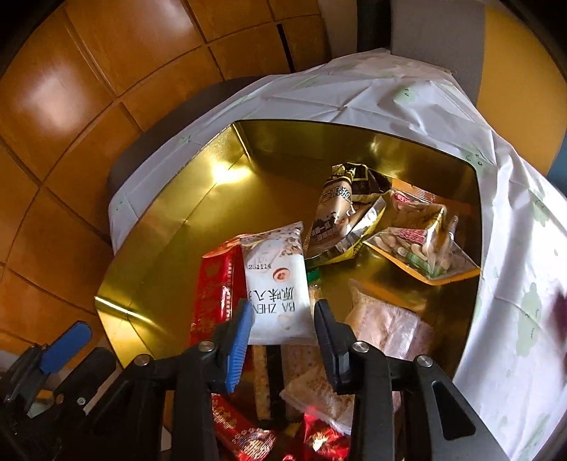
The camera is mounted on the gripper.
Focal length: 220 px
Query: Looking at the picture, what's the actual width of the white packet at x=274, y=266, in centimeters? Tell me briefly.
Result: The true width of the white packet at x=274, y=266 is 3.7 cm.
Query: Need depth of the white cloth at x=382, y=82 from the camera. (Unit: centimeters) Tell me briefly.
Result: The camera sees the white cloth at x=382, y=82 at a depth of 28.1 cm.
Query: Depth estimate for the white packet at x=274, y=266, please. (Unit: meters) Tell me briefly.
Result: Relative to the camera, the white packet at x=274, y=266 sits at a depth of 0.141 m.
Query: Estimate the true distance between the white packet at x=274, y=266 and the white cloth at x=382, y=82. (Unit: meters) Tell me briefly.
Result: Straight-line distance, the white packet at x=274, y=266 to the white cloth at x=382, y=82: 0.392 m.
